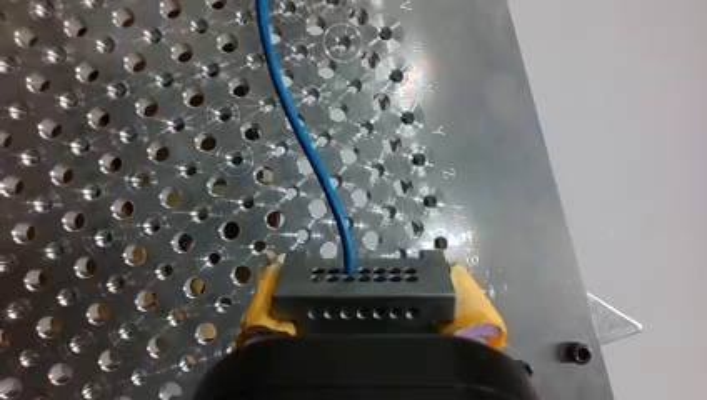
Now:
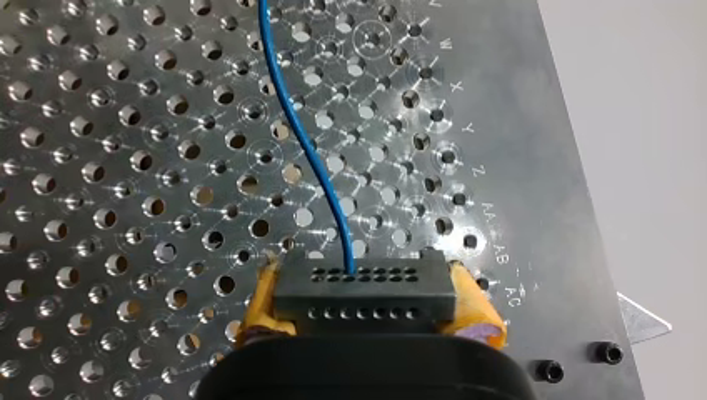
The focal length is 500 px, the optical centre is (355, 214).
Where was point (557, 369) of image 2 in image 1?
[528, 369]
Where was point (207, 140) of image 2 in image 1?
[177, 142]
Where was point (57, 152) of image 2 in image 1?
[25, 154]
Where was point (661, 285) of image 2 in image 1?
[631, 286]
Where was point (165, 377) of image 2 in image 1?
[135, 379]
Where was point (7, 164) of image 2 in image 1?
out of view
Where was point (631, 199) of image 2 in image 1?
[601, 200]
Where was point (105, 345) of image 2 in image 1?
[74, 348]
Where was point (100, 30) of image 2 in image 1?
[69, 32]
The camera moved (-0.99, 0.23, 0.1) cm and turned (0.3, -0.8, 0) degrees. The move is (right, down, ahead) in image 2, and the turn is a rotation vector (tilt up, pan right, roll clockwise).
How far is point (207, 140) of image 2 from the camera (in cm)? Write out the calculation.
Match in image 1: (177, 142)
Lens distortion: small
With the camera's turn undone = (177, 142) rotated by (-0.3, 0.8, 0) degrees = (185, 145)
Disparity in x = 185 - 207 = -22 px
Pixels from centre = 185 - 355 = -170 px
Depth = (focal length * move right - pixels from centre * move ahead) / disparity = (500 * (-0.99) - (-170) * 0.1) / (-22) = (-495 - (-17)) / (-22) = -478 / (-22) = 21.7 cm
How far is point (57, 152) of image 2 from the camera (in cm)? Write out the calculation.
Match in image 1: (25, 154)
Lens distortion: small
With the camera's turn undone = (25, 154) rotated by (-0.3, 0.8, 0) degrees = (35, 157)
Disparity in x = 35 - 57 = -22 px
Pixels from centre = 35 - 355 = -320 px
Depth = (focal length * move right - pixels from centre * move ahead) / disparity = (500 * (-0.99) - (-320) * 0.1) / (-22) = (-495 - (-32)) / (-22) = -463 / (-22) = 21.0 cm
